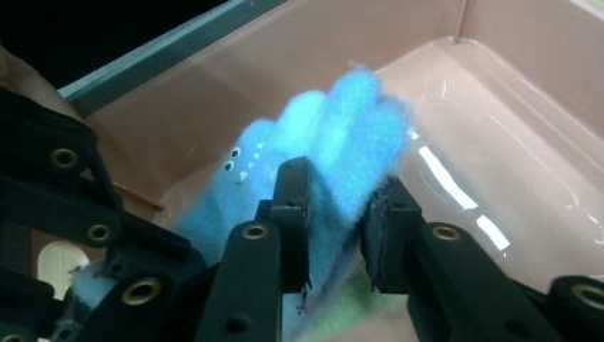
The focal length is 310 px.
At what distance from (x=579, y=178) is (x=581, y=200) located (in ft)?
0.04

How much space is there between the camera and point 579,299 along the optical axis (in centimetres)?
5.3

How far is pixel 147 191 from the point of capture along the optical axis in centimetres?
19.7

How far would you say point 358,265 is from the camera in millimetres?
93

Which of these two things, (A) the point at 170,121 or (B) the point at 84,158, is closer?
(B) the point at 84,158

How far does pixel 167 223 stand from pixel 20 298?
0.11 meters

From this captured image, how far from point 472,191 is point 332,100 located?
110mm

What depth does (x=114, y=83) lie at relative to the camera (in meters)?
0.15

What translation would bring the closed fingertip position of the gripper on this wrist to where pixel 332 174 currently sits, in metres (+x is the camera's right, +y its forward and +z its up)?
(0.000, -0.024, 0.005)

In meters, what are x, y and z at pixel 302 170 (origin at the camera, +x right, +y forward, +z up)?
(0.000, 0.090, 0.000)

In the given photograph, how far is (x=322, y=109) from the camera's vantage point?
10.2cm

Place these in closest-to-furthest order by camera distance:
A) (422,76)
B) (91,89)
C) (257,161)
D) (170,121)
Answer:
1. (257,161)
2. (91,89)
3. (170,121)
4. (422,76)

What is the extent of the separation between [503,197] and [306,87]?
0.13m

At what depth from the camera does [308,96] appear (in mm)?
119

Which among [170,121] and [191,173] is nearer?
[170,121]

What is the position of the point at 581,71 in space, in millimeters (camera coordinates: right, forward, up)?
(137, 151, 48)

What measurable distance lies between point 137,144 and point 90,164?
0.328 feet

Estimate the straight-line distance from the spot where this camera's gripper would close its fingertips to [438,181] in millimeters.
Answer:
89

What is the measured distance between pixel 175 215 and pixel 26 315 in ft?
0.37

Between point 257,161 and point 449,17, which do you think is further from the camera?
point 449,17

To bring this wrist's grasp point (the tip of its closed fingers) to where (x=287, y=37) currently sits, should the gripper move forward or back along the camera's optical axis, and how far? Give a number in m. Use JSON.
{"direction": "forward", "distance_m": 0.051}

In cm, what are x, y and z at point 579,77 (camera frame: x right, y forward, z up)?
(13.8, 15.3, 4.6)

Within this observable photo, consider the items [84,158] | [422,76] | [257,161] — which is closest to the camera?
[84,158]

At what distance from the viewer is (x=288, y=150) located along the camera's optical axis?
106 millimetres

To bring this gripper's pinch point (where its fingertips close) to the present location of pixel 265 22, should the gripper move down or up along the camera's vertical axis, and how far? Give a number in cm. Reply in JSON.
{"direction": "up", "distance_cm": 8.0}

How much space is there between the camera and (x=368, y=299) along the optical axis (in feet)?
0.33

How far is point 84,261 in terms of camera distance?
0.481 ft
